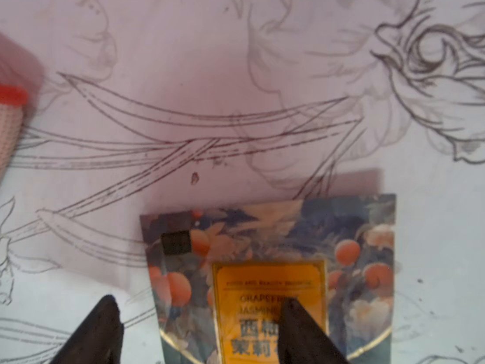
[request] How far are the fingers' ends from the orange-label sachet at pixel (273, 245)? A rough figure will do. Write numbers in words.
[reply] Three centimetres.
